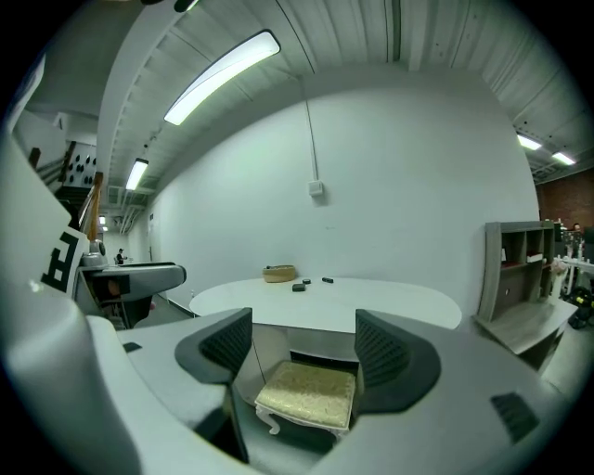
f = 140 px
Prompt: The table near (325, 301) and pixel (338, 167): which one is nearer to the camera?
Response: The nearer one is the table near (325, 301).

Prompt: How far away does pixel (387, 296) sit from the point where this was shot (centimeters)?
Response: Estimated at 51.6cm.

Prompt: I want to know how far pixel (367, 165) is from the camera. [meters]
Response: That's 0.783m.

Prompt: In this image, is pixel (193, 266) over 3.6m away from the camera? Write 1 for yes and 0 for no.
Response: 0

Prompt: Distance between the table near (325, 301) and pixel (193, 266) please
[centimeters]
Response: About 169.2cm.

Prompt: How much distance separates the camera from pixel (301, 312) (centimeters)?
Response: About 47.6cm.

